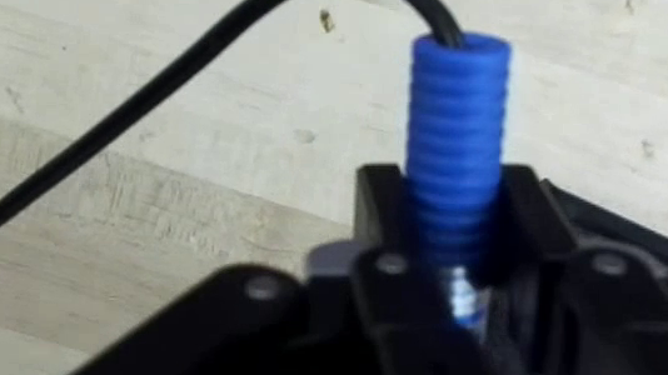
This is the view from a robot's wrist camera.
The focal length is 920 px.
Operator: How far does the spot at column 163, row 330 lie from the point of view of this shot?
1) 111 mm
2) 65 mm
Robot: 1
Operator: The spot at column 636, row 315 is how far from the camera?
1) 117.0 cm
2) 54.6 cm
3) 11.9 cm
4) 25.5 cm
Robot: 3
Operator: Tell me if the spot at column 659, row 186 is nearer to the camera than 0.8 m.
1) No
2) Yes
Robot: 2
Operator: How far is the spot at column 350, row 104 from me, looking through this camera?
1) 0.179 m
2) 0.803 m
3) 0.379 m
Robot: 3
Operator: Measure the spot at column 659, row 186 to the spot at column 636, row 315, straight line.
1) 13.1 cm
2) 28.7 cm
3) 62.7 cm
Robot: 2
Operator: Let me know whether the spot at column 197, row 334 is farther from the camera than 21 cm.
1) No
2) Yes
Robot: 1
